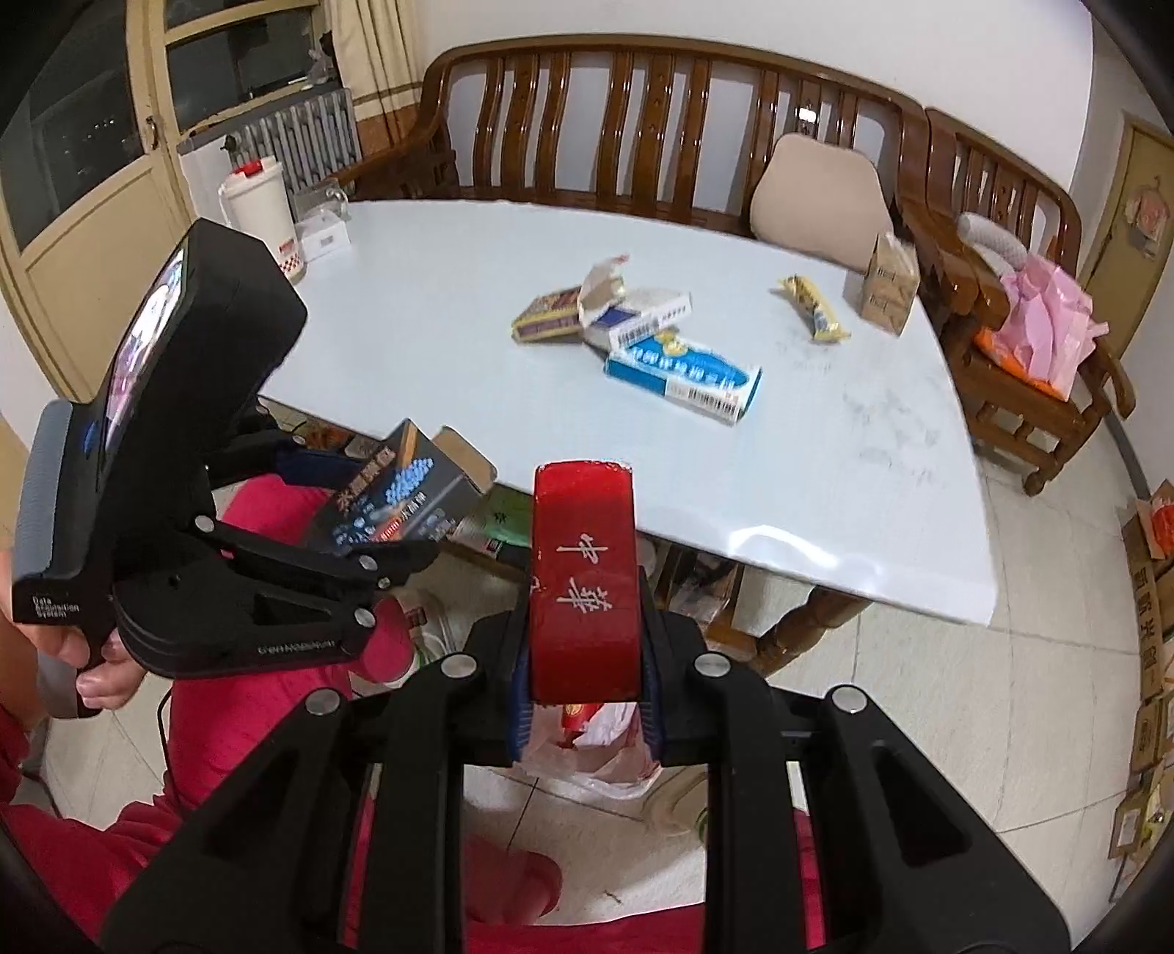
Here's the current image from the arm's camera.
Question: To photograph it on a seamless paper sweep, which of the red box at [585, 591] or the blue-and-white box at [670, 365] would need the longer sheet?
Answer: The blue-and-white box.

Question: Which of the blue-and-white box at [670, 365] or the red box at [585, 591] would throw a shadow covering less area if both stood equally far from a single light?
Answer: The red box.

